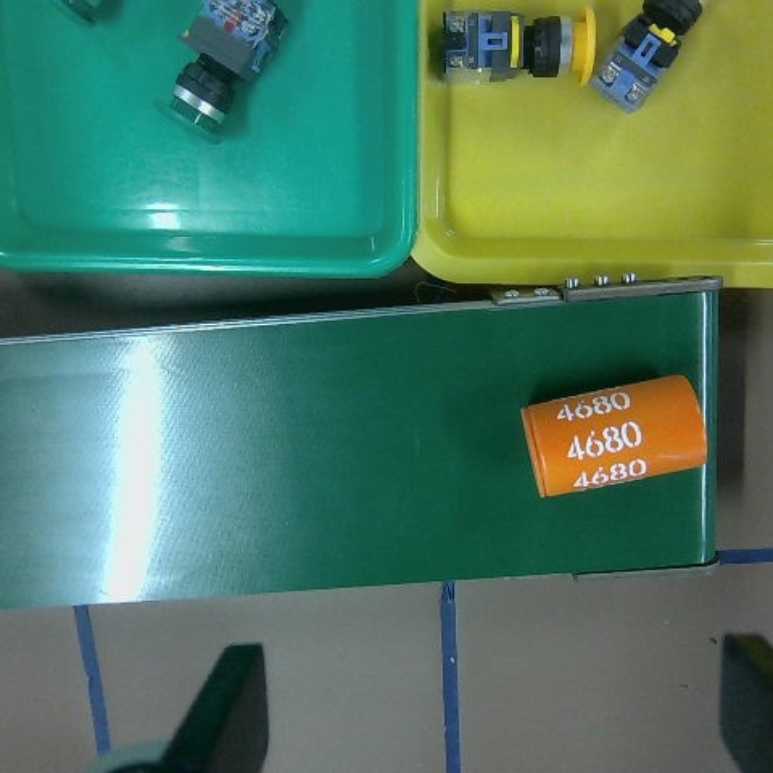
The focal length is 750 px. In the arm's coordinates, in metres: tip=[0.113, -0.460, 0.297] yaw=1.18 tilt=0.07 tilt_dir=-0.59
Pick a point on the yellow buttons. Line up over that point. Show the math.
Yellow buttons: at (517, 44)
Where the gripper would land: (463, 415)
Offset right in the picture: about 0.030 m
Offset up in the picture: about 0.184 m
Picture right, in the arm's axes = (cos(yaw), sin(yaw)) = (cos(1.18), sin(1.18)) = (0.381, 0.925)
Picture up, in the arm's axes = (-sin(yaw), cos(yaw)) = (-0.925, 0.381)
Move = offset right * picture right + offset up * picture up = 0.030 * (0.381, 0.925) + 0.184 * (-0.925, 0.381) = (-0.159, 0.098) m
New position = tip + move = (0.113, -0.460) + (-0.159, 0.098) = (-0.046, -0.362) m
Length of the move = sqrt((-0.159)^2 + 0.098^2) = 0.187 m
Lined up before the move (within 0.02 m)? 0.187 >= 0.02, so no
